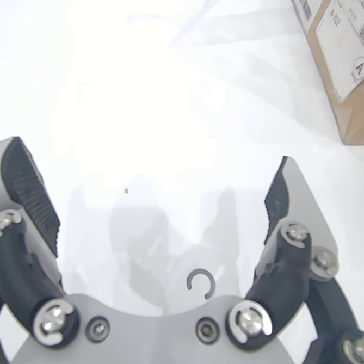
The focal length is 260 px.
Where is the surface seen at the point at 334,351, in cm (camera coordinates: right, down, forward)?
(3.8, 4.3, 7.2)

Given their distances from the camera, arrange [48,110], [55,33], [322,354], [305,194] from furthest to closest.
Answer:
1. [55,33]
2. [48,110]
3. [305,194]
4. [322,354]

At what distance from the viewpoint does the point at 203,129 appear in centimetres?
21.6

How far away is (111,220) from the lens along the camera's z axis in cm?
19.4

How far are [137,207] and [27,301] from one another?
0.133 metres

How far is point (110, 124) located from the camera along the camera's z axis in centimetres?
21.9

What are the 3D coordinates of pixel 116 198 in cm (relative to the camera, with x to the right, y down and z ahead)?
(-5.0, 1.3, 19.9)

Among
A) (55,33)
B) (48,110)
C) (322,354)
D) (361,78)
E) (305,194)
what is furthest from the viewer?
(55,33)

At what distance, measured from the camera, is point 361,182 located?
19.9 cm

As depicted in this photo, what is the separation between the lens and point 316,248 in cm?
9.1

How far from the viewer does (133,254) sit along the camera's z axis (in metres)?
0.187

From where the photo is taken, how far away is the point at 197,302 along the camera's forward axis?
0.178 meters

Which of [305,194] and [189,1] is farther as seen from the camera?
[189,1]

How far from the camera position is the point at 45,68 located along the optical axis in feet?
0.793

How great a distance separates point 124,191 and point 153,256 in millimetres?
53

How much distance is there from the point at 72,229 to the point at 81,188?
33 mm

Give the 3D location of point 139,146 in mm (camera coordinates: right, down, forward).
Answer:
(-35, -30, 213)

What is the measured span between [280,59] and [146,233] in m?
0.194

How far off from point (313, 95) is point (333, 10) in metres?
0.066

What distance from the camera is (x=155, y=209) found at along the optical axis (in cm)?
19.7

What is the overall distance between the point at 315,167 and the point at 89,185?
6.78 inches

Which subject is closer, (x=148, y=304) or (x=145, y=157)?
(x=148, y=304)

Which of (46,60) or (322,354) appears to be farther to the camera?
(46,60)
